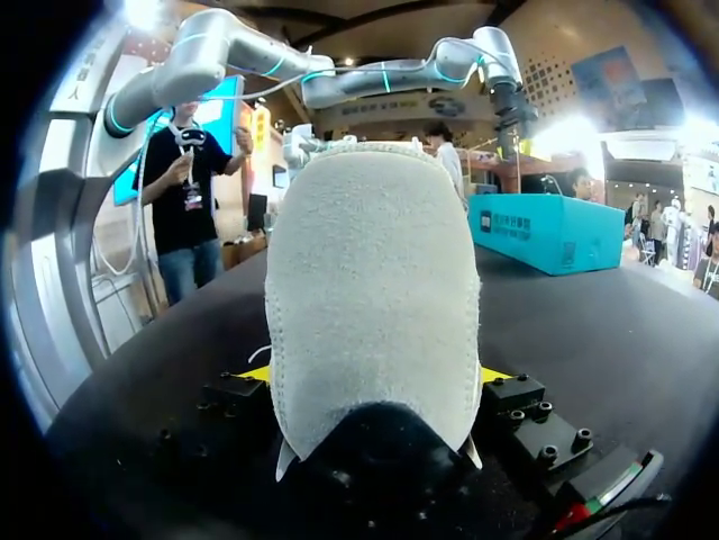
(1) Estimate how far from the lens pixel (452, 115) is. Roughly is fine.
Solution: 483 centimetres or so.
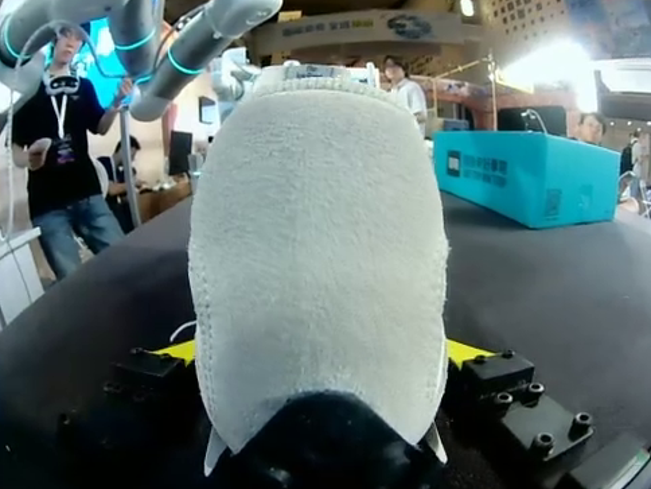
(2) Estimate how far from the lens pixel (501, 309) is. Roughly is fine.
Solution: 18 centimetres or so.
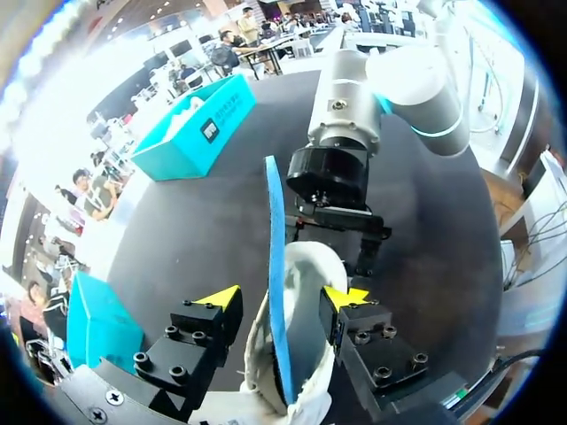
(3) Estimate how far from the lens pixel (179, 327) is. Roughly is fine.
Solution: 7 centimetres or so.
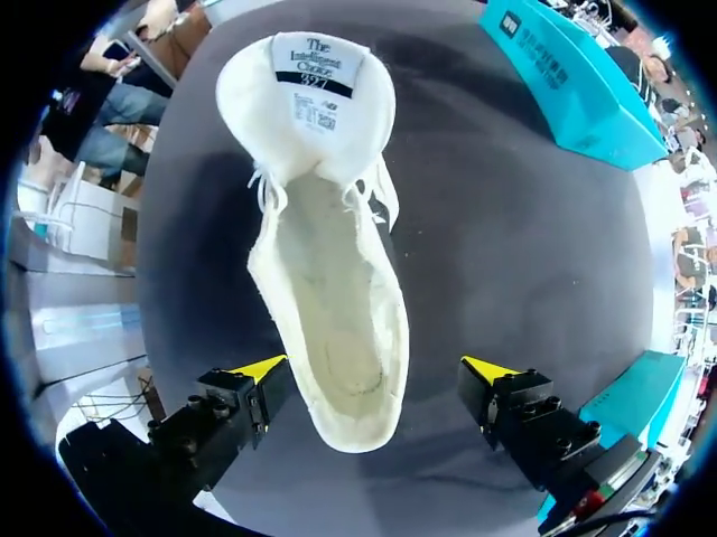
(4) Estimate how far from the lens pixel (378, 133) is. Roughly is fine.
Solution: 8 centimetres or so.
